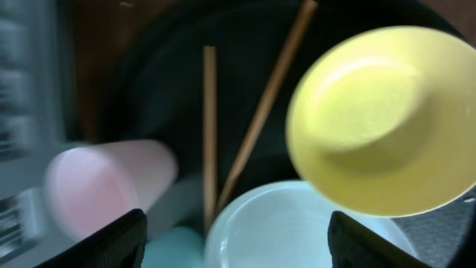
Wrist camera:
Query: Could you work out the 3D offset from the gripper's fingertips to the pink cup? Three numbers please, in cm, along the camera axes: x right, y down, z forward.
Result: (-9.4, -0.1, 8.5)
